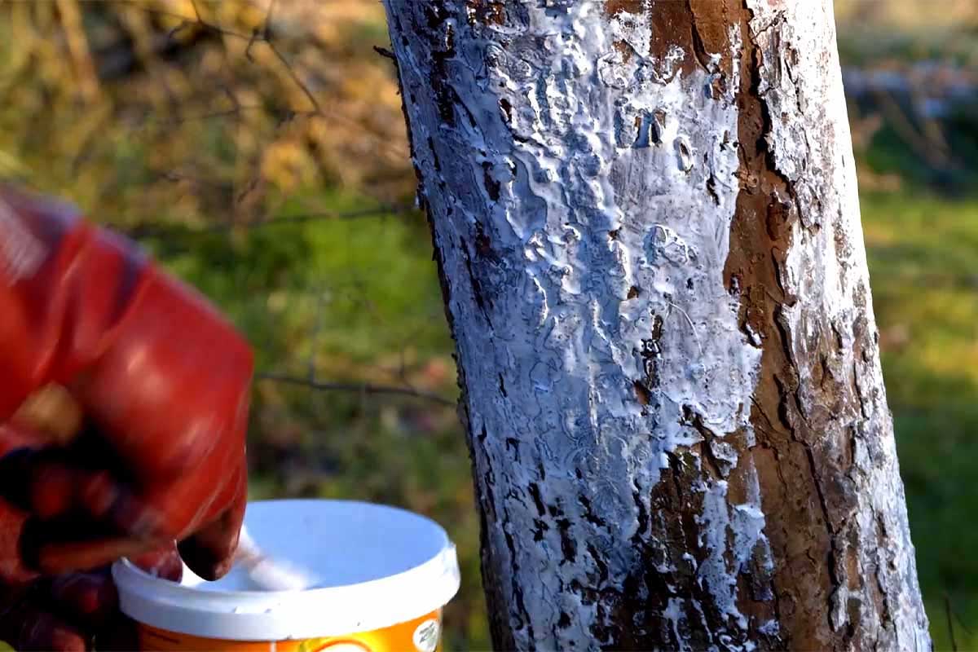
In camera coordinates, the bucket lip @ <294, 604> has a depth of 822 millimetres.
The depth of pixel <77, 533> is 743 millimetres.
The image puts the paintbrush @ <69, 422> at a depth of 703 millimetres.
From where the picture was taken, pixel <491, 294> is about 804 millimetres away.
Seen from the camera, pixel <671, 376> lies at a depth of 788 millimetres.
In this image, the depth of pixel <549, 31> is roughly 757 millimetres.
